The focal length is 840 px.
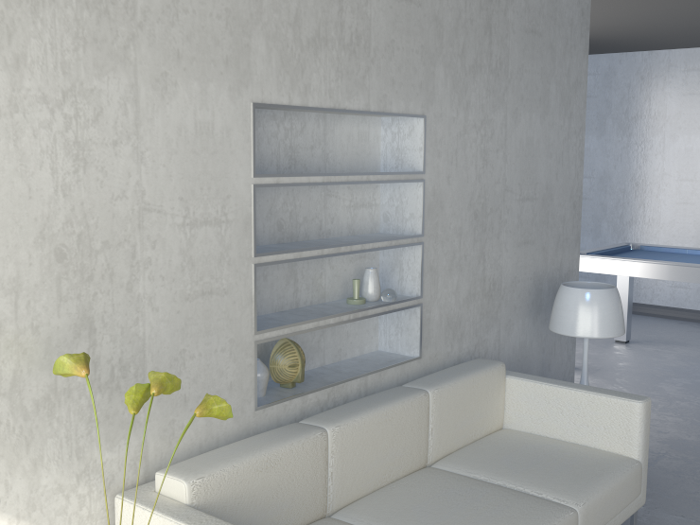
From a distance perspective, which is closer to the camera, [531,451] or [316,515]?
[316,515]

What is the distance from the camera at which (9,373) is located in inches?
82.0

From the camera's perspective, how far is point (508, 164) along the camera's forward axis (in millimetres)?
3856

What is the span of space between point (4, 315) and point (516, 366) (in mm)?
2642

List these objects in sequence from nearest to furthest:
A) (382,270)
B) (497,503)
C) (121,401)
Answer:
1. (121,401)
2. (497,503)
3. (382,270)

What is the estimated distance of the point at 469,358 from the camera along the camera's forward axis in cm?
375

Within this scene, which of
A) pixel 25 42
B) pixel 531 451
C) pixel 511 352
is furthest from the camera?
pixel 511 352

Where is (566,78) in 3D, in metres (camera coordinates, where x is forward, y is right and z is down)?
(4.23, 1.10, -0.94)

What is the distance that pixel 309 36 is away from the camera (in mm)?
2779

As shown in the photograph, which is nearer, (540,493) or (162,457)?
(162,457)

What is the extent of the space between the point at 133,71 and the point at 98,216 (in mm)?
401

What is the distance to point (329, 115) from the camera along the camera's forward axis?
126 inches

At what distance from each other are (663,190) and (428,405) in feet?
18.0

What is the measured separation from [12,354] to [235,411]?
30.9 inches

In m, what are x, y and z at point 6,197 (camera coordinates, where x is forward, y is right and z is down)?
(2.04, -0.82, -0.16)

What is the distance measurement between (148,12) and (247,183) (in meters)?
0.59

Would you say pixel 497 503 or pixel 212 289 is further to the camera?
pixel 497 503

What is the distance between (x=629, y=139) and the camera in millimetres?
7932

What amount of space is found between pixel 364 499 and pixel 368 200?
1224 mm

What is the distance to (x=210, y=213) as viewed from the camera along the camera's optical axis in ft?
8.28

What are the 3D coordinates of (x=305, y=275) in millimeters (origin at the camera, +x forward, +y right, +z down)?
(3181, -169, 50)

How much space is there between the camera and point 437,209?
3.44 metres

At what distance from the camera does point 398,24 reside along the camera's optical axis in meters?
3.14
